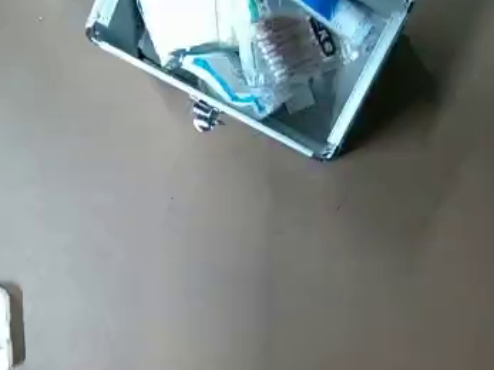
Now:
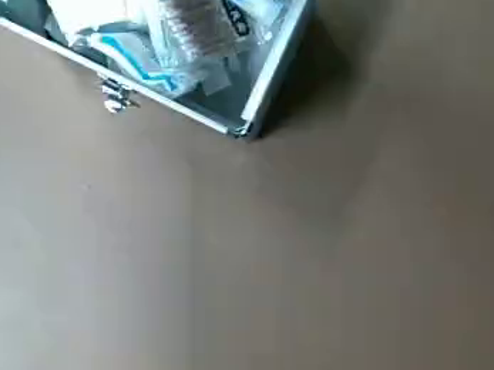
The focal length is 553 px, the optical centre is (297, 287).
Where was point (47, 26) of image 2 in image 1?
[140, 44]
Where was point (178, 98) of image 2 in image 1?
[265, 120]
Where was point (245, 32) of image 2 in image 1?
[332, 51]
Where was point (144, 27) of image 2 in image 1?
[234, 48]
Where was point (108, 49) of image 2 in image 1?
[200, 70]
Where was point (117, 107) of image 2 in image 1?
[205, 126]
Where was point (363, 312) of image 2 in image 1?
[436, 336]
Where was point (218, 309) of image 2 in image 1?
[290, 325]
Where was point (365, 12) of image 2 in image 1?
[455, 32]
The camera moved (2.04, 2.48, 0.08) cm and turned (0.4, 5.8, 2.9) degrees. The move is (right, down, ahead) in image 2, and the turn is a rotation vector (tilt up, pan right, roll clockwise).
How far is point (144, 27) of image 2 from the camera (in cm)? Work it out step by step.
Same point in image 1: (234, 48)
Lens distortion: small
With the camera's turn undone = (234, 48) rotated by (-0.4, -5.8, -2.9) degrees = (165, 53)
Parallax in y = 53 − 27 = 26 px
Pixels from centre = 53 − 287 = -234 px
Depth = (focal length × move down − pixels from centre × move ahead) ÷ parallax = (553 × 2.48 − (-234) × 0.08) ÷ 26 = (1371.44 − (-18.72)) ÷ 26 = 1390.16 ÷ 26 = 53.5 cm
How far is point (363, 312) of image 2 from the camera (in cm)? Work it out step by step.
Same point in image 1: (436, 336)
Lens distortion: small
With the camera's turn undone = (436, 336) rotated by (-0.4, -5.8, -2.9) degrees = (380, 333)
Parallax in y = 333 − 312 = 21 px
Pixels from centre = 333 − 287 = 46 px
Depth = (focal length × move down − pixels from centre × move ahead) ÷ parallax = (553 × 2.48 − 46 × 0.08) ÷ 21 = (1371.44 − 3.68) ÷ 21 = 1367.76 ÷ 21 = 65.1 cm
